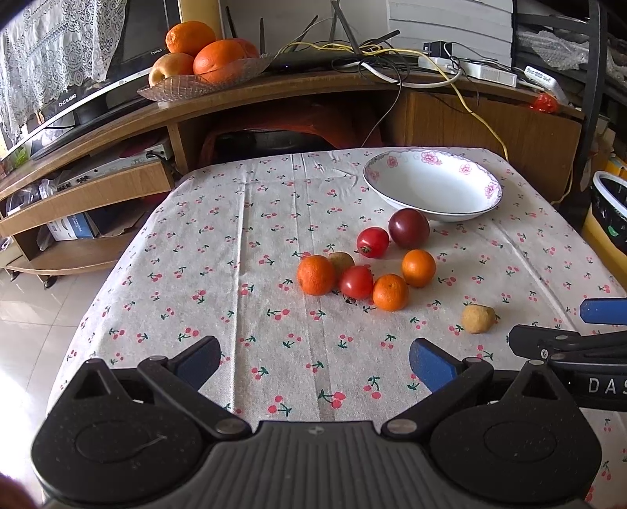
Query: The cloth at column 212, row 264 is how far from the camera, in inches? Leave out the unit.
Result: 11.5
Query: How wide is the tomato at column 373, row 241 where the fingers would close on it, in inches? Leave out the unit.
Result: 1.3
